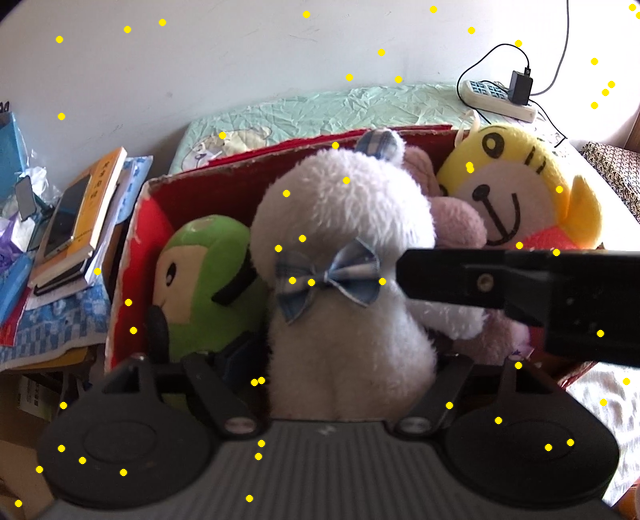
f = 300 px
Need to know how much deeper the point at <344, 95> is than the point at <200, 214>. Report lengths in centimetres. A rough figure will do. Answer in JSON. {"answer_cm": 32}
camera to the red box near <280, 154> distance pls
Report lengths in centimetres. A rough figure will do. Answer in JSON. {"answer_cm": 19}
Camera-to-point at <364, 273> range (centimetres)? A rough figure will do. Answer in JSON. {"answer_cm": 10}
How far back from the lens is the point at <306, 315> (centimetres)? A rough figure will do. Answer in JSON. {"answer_cm": 10}
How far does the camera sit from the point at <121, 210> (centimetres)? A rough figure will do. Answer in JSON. {"answer_cm": 39}
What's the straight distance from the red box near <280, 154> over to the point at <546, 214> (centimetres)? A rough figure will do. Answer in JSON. {"answer_cm": 17}
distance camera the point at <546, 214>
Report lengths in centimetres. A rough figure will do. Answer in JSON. {"answer_cm": 14}
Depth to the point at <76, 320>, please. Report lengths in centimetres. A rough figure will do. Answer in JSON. {"answer_cm": 28}
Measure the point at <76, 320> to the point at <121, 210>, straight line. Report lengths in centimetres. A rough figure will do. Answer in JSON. {"answer_cm": 20}
